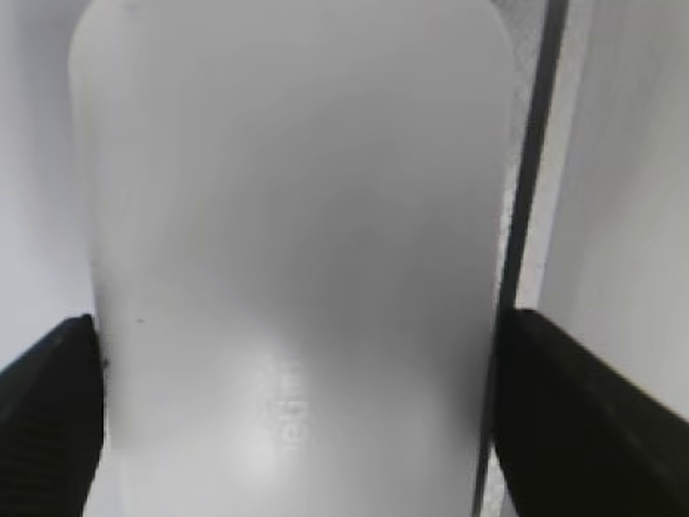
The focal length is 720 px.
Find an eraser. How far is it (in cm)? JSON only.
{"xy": [293, 253], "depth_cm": 10.6}
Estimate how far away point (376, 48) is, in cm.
9.8
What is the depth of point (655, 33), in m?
0.135
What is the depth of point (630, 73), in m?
0.138
